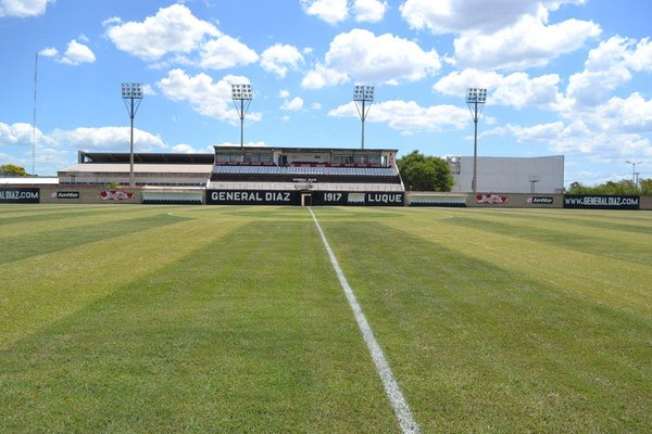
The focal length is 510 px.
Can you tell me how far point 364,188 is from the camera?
76500 millimetres

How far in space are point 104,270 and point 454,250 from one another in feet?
31.4

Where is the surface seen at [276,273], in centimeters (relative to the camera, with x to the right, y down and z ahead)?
(-101, 116, 1034)

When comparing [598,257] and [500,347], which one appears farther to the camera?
[598,257]

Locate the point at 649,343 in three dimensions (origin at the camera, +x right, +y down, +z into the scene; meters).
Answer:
(3.77, 1.47, 5.90)

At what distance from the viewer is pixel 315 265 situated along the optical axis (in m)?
11.6

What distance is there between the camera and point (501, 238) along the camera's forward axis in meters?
19.3

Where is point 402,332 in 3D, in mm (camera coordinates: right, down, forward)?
(934, 1412, 6180)

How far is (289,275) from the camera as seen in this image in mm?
10219

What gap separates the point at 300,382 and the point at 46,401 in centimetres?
211

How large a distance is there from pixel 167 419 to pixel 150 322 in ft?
9.46

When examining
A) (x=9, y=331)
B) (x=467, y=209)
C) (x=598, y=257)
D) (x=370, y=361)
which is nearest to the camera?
(x=370, y=361)

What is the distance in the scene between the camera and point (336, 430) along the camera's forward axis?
3.75 m

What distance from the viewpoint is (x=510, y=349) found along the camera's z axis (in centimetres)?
564

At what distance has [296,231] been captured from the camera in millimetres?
20781

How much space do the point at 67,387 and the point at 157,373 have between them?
0.75m

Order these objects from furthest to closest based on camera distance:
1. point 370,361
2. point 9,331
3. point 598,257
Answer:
1. point 598,257
2. point 9,331
3. point 370,361

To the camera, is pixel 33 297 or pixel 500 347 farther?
pixel 33 297

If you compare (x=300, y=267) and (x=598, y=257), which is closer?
(x=300, y=267)

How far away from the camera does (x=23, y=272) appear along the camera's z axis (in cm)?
1008

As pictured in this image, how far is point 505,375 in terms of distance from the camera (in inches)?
191

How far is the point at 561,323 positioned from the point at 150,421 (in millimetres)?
5353

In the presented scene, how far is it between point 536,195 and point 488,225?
137 ft
